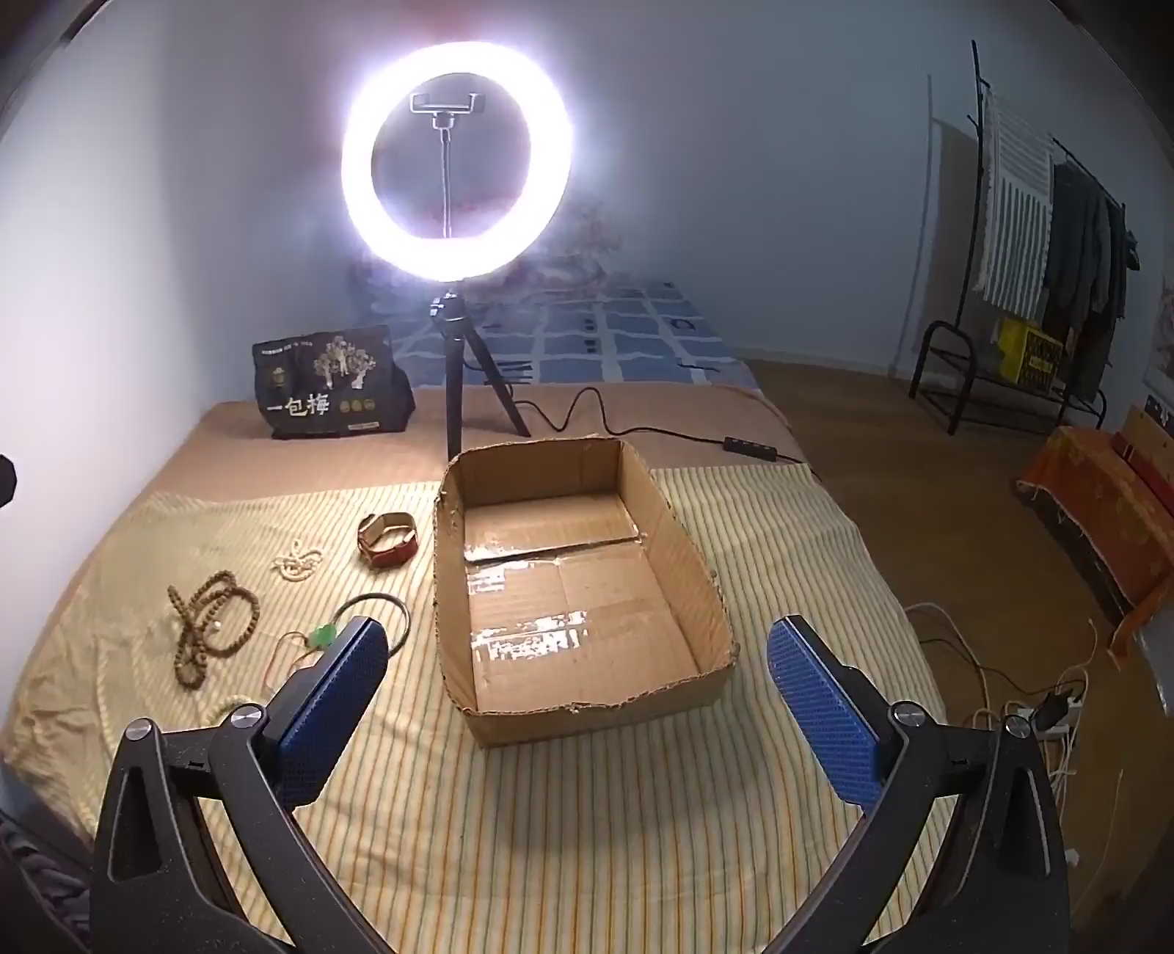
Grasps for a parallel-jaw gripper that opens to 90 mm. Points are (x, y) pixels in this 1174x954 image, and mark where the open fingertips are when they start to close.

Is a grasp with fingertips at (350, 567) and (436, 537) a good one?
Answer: No

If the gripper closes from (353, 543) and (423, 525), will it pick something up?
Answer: Yes

